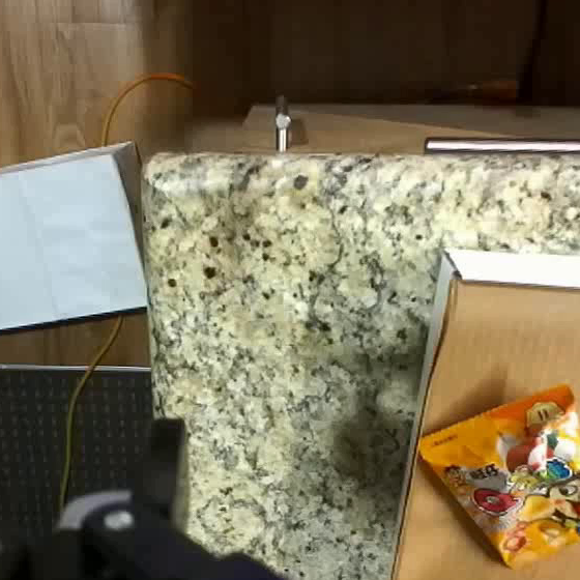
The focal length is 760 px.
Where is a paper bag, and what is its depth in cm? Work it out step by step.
Location: (29, 241)
Edges: (16, 165), (46, 327)
Span in pixels = sqrt((46 - 16)^2 + (327 - 165)^2) = 165 px
Actual span ≈ 26.6 cm
Depth = focal length * actual span / span in pixels = 760 * 26.6 / 165 = 122.5 cm
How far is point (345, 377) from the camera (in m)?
0.434
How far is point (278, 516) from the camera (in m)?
0.471
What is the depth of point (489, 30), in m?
1.158
